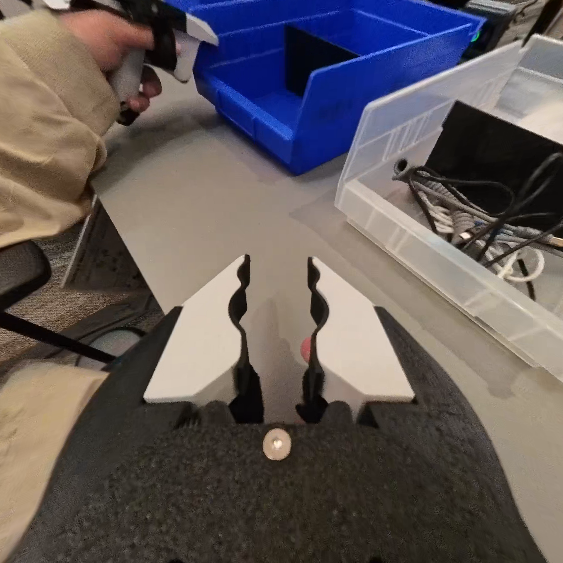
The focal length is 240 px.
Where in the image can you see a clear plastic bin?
[426, 243]

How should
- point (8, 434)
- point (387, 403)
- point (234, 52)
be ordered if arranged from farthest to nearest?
1. point (234, 52)
2. point (8, 434)
3. point (387, 403)

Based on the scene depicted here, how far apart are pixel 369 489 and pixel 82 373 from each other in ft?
0.88

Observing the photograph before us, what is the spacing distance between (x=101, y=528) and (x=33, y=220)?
29.5 cm

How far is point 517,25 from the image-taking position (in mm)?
2899

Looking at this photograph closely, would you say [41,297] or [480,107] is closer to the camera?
[480,107]

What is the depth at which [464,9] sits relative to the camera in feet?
1.28

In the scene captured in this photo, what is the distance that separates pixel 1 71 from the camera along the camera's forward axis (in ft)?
0.61

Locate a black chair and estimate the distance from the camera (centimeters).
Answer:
[21,274], 18.0 centimeters

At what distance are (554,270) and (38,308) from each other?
1.38 metres

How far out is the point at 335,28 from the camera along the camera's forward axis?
377mm

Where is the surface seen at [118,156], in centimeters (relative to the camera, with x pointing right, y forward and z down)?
(-20.3, 29.3, -15.6)

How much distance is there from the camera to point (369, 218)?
7.80 inches

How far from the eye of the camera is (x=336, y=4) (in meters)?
0.35

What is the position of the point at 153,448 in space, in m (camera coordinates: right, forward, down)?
(-0.026, 0.049, 0.035)

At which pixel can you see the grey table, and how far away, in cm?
[198,198], 25.9 cm

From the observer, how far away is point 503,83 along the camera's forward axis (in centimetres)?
27.8

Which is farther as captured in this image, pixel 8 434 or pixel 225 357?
pixel 8 434

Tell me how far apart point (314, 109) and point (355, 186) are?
90 millimetres

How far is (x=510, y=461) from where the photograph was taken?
146mm
